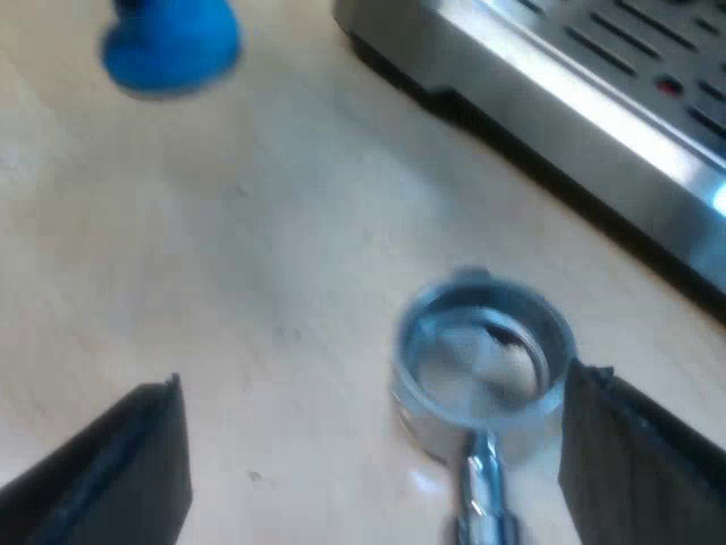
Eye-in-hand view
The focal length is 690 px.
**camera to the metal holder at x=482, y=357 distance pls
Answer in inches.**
10.5 in.

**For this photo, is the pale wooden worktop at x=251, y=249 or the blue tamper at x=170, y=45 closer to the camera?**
The blue tamper.

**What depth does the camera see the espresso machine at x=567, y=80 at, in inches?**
10.8 in.

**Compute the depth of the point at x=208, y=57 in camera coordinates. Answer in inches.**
9.6 in.

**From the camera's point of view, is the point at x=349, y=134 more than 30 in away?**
No.

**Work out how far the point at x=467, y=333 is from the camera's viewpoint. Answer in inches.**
10.3 in.

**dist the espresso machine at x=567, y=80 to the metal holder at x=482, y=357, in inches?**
4.5 in.

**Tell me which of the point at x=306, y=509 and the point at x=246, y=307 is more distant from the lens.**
The point at x=246, y=307.

